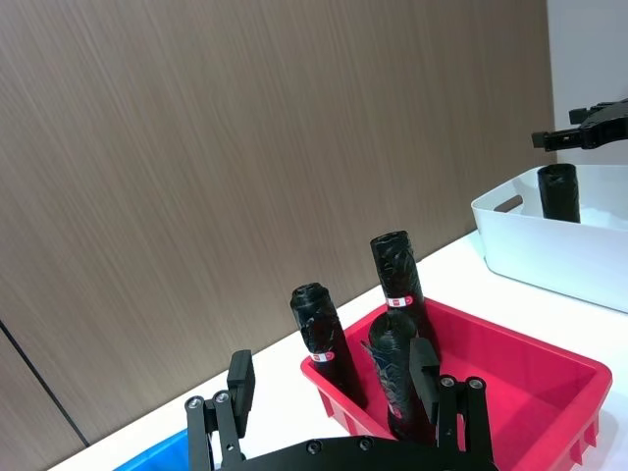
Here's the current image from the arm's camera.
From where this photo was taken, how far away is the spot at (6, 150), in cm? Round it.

42 cm

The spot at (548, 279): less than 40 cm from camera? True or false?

false

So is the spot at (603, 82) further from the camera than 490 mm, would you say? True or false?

true

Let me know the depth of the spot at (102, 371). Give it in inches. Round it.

20 in

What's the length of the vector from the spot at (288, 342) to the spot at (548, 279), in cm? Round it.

38 cm

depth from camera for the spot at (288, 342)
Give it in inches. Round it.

24 in

